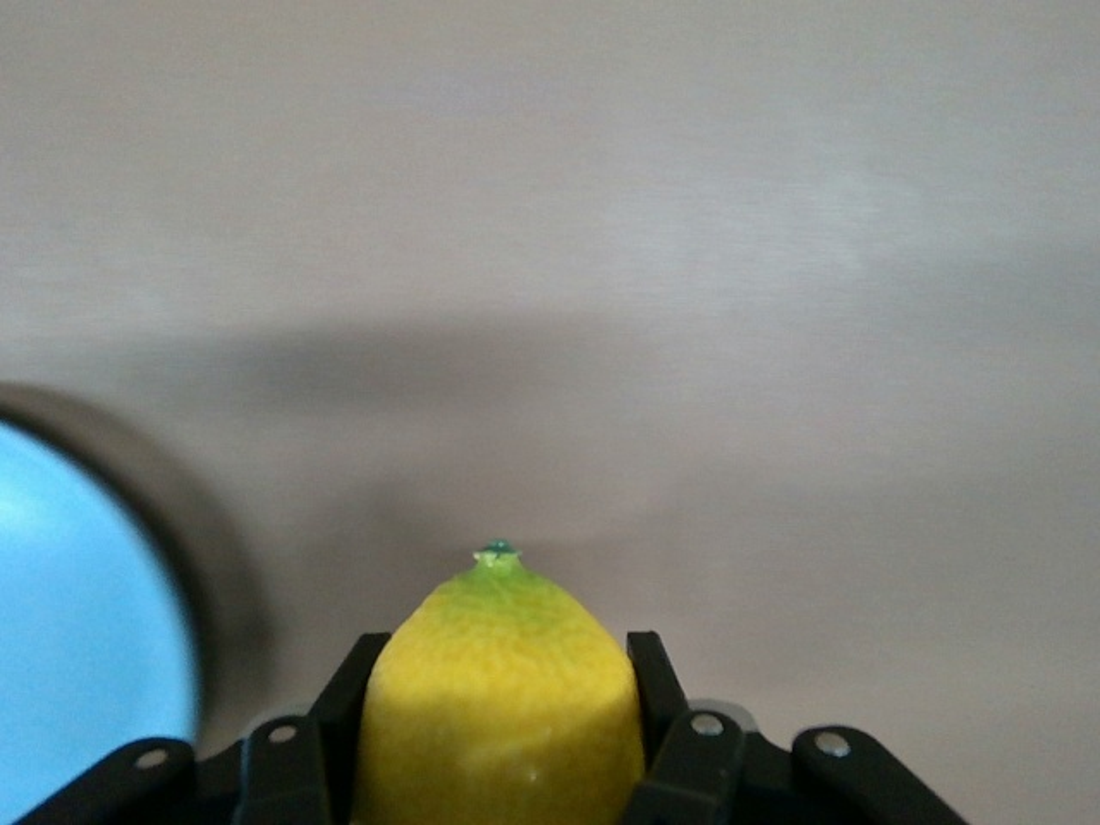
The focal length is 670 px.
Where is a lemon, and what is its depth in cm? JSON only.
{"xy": [502, 717], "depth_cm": 10.5}
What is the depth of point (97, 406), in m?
0.234
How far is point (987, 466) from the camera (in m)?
0.238
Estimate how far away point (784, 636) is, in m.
0.249
